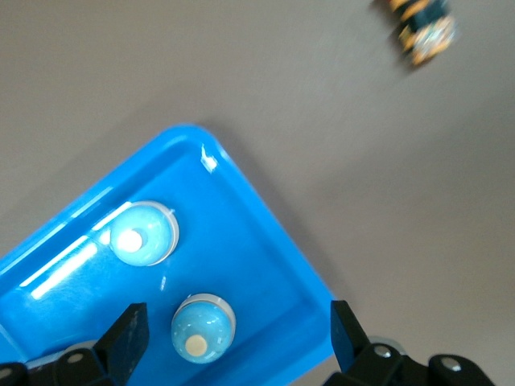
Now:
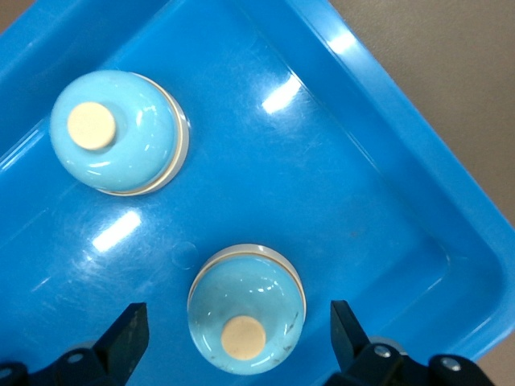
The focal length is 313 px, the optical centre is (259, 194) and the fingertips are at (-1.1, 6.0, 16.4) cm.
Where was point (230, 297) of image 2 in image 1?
[191, 325]
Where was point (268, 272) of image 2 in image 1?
[214, 312]
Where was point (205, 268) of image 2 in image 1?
[182, 306]
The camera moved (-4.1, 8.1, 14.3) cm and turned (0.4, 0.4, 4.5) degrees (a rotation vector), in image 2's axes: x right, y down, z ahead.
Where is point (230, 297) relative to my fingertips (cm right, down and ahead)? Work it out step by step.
Same point in image 1: (191, 325)
Lens distortion: small, but the point shifts too little to triangulate reliably
Depth ~ 14.0 cm
Right of the camera = (x - centre x) * depth / focal length = (230 - 259) * 14.0 / 313 = -1.3 cm
Down from the camera = (y - centre y) * depth / focal length = (297 - 194) * 14.0 / 313 = 4.6 cm
From the fingertips = (right, down, depth) - fingertips = (-1.3, 4.6, 14.0) - (-1.1, 6.0, 16.4) = (-0.2, -1.4, -2.4) cm
Between the fingers? maybe
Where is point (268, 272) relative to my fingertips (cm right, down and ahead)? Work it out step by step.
Same point in image 1: (214, 312)
Lens distortion: small
With the camera's turn undone = (214, 312) rotated by (-0.4, -0.4, -4.5) degrees = (221, 318)
Shift in x = 221 - 268 = -47 px
Pixels from centre = 221 - 259 = -38 px
Depth = (focal length * move right - pixels from centre * move ahead) / shift = (313 * (-4.1) - (-38) * 14.3) / (-47) = (-1283.3 - (-543.4)) / (-47) = -739.9 / (-47) = 15.7 cm
Right of the camera = (x - centre x) * depth / focal length = (268 - 259) * 15.7 / 313 = 0.5 cm
Down from the camera = (y - centre y) * depth / focal length = (272 - 194) * 15.7 / 313 = 3.9 cm
From the fingertips = (right, down, depth) - fingertips = (0.5, 3.9, 15.7) - (-1.1, 6.0, 16.4) = (1.6, -2.1, -0.7) cm
Between the fingers? no
